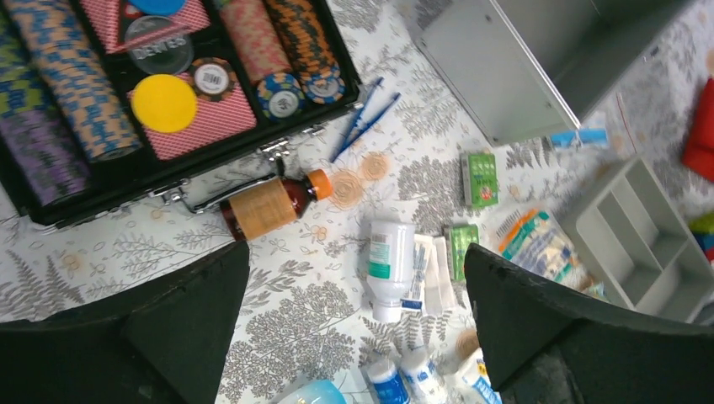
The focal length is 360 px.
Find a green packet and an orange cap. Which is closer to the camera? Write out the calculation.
Green packet: pixel (476, 163), depth ≈ 40.6 cm
Orange cap: pixel (318, 178), depth ≈ 33.8 cm
Comparison: 33.8 < 40.6
Answer: orange cap
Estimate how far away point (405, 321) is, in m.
0.402
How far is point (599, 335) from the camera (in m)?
0.065
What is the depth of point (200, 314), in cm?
10.6
